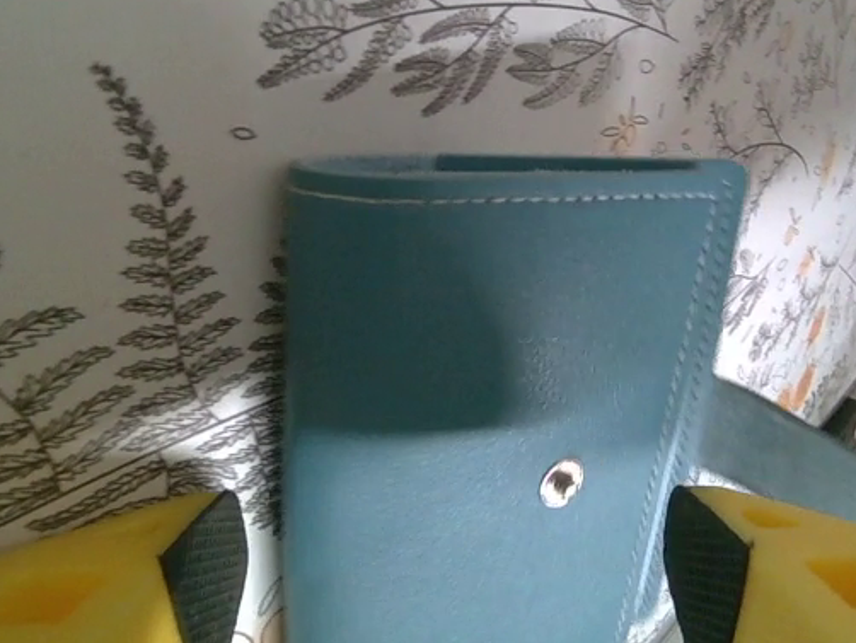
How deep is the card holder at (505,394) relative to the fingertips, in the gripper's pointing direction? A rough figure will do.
About 1 centimetre along the axis.
